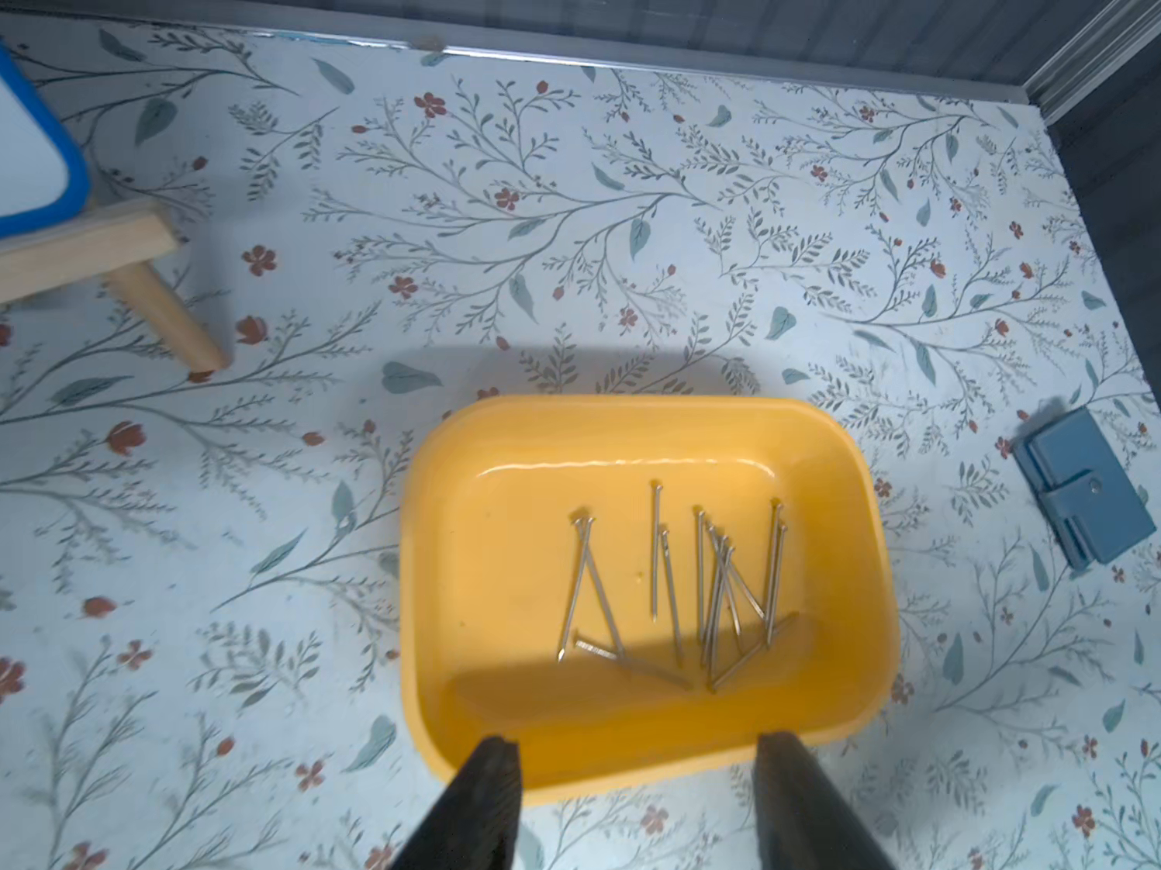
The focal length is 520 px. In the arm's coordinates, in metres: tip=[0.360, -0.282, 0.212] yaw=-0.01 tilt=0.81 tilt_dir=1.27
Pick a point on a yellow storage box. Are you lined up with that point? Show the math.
Yellow storage box: pixel (452, 525)
Spot straight below the gripper: (524, 678)
Error right in the picture ≈ -0.043 m
Error up in the picture ≈ 0.074 m
Picture right, in the arm's axes = (cos(yaw), sin(yaw)) = (cos(-0.01), sin(-0.01)) = (1.000, -0.010)
Picture up, in the arm's axes = (-sin(yaw), cos(yaw)) = (0.010, 1.000)
Move = error right × picture right + error up × picture up = -0.043 × (1.000, -0.010) + 0.074 × (0.010, 1.000) = (-0.042, 0.074) m
Target = tip + move = (0.360, -0.282) + (-0.042, 0.074) = (0.318, -0.208) m
Distance to move = √((-0.042)² + 0.074²) = 0.085 m
Lined up (within 0.02 m)? 0.085 ≥ 0.02, so no
